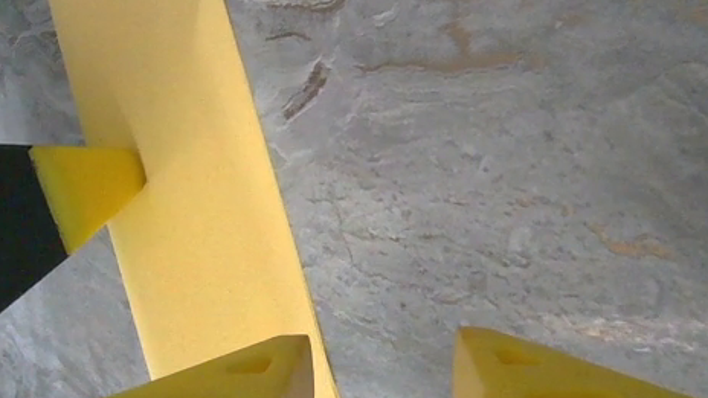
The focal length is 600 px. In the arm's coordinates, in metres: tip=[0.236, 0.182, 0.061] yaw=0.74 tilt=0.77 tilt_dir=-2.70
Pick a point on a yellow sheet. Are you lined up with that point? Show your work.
Yellow sheet: at (203, 241)
Going straight down, the gripper lands at: (535, 259)
Error right in the image ~ -0.131 m
Error up in the image ~ -0.031 m (measured parallel to the ground, though from here the point appears above the landing spot)
Image right, in the arm's axes = (cos(yaw), sin(yaw)) = (cos(0.74), sin(0.74)) = (0.738, 0.674)
Image up, in the arm's axes = (-sin(yaw), cos(yaw)) = (-0.674, 0.738)
Move = error right * image right + error up * image up = -0.131 * (0.738, 0.674) + (-0.031) * (-0.674, 0.738) = (-0.076, -0.111) m
New position = tip + move = (0.236, 0.182) + (-0.076, -0.111) = (0.160, 0.071) m
Distance to move = sqrt((-0.076)**2 + (-0.111)**2) = 0.135 m
Lined up (within 0.02 m)? 0.135 >= 0.02, so no
